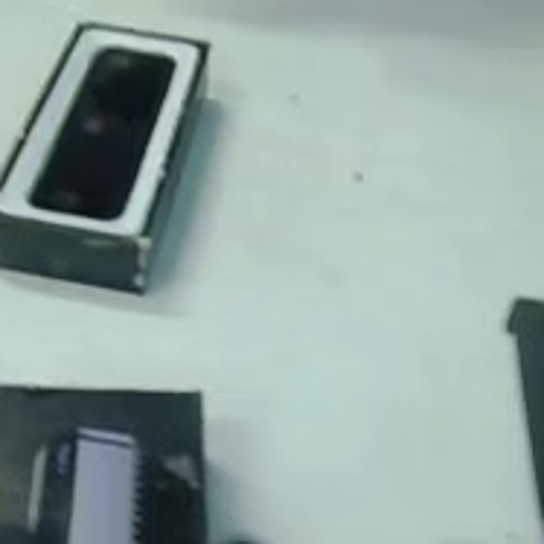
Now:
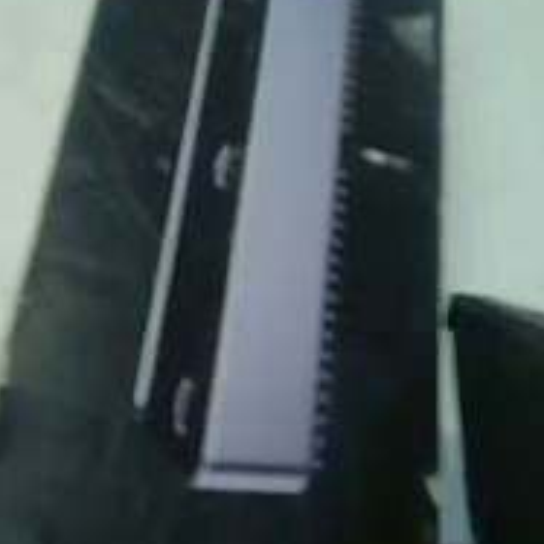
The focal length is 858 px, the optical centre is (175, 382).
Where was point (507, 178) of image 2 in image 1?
[302, 519]
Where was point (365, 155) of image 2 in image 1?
out of view
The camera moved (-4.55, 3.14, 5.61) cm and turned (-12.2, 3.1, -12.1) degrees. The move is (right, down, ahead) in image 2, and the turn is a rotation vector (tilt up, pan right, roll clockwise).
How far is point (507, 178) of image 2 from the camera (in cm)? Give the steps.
Same point in image 1: (302, 519)
Lens distortion: small
With the camera's turn undone = (302, 519) rotated by (12.2, -3.1, 12.1) degrees = (242, 354)
Parallax in x = 242 - 507 = -265 px
Pixels from centre = 242 - 175 = 67 px
Depth = (focal length * move right - pixels from centre * move ahead) / parallax = (858 * (-4.55) - 67 * 5.61) / (-265) = (-3903.9 - 375.87) / (-265) = -4279.77 / (-265) = 16.2 cm
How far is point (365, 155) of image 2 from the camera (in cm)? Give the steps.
Same point in image 1: out of view, so can't triangulate
Estimated depth: about 12.0 cm
